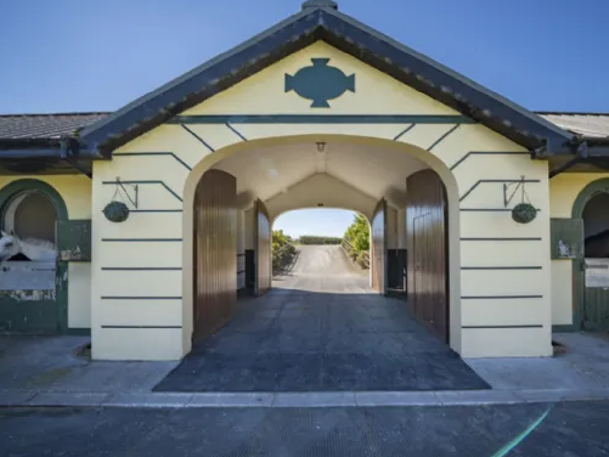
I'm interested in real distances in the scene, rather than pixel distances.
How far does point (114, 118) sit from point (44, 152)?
4.17ft

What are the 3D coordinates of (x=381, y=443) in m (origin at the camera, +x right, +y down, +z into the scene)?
(0.68, 1.88, 2.99)

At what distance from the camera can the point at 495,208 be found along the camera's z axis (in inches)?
197

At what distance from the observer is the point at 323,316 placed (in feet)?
25.9

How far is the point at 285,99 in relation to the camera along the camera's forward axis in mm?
5154

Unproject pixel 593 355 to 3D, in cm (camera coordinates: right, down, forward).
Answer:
(428, 188, 491)

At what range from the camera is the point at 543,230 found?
496cm

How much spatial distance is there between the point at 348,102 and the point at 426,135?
126 centimetres

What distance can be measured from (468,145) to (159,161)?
459cm

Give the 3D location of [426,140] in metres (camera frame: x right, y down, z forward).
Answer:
(1.82, -1.31, 5.06)

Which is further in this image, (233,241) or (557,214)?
(233,241)

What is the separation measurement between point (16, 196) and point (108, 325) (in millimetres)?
3778

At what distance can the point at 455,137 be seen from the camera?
5047 millimetres

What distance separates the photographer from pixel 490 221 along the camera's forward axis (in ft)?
16.4

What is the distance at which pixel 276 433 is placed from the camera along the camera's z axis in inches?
125

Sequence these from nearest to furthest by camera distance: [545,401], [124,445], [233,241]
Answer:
1. [124,445]
2. [545,401]
3. [233,241]

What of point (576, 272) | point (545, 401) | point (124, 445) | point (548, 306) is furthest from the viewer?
point (576, 272)

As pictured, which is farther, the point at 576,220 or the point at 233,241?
the point at 233,241

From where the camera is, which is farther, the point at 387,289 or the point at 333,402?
the point at 387,289

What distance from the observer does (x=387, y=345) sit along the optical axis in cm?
561

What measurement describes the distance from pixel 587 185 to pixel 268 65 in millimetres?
6125

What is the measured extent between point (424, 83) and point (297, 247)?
29.1m

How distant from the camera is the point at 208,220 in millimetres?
6342
